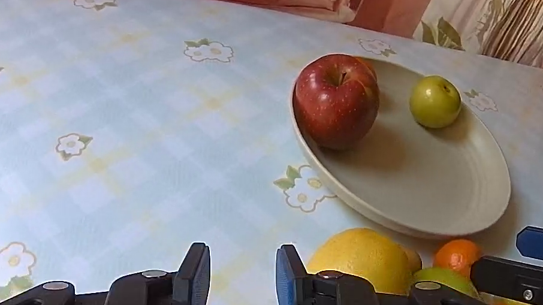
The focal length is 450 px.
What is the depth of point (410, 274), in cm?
21.8
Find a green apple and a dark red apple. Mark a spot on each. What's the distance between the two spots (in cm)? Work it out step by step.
Green apple: at (436, 101), depth ≈ 36.1 cm
Dark red apple: at (337, 90), depth ≈ 30.1 cm
Difference in the image plane ≈ 10.4 cm
Depth difference = 36.1 − 30.1 = 6.0 cm
Total distance = √(difference in the image plane² + depth difference²) = √(10.4² + 6.0²) = 12.0 cm
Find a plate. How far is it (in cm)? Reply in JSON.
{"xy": [420, 182], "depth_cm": 33.2}
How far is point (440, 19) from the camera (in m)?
0.637
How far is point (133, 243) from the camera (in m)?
0.249
